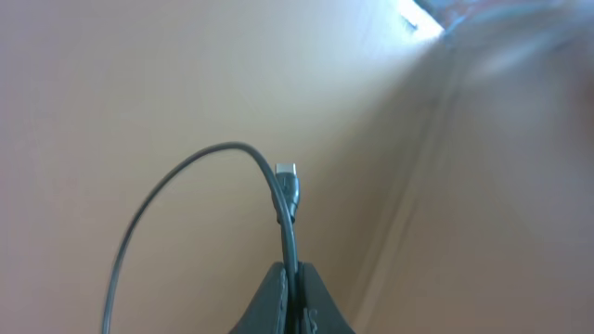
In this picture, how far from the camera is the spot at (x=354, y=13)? 48.0 cm
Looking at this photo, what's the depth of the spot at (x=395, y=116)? 55.4 cm
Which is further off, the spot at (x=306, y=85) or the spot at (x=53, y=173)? the spot at (x=306, y=85)
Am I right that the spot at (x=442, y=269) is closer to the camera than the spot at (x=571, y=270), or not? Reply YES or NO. NO
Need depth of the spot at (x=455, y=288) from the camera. 46.5 cm
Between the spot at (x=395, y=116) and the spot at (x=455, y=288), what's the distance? 30.2 cm
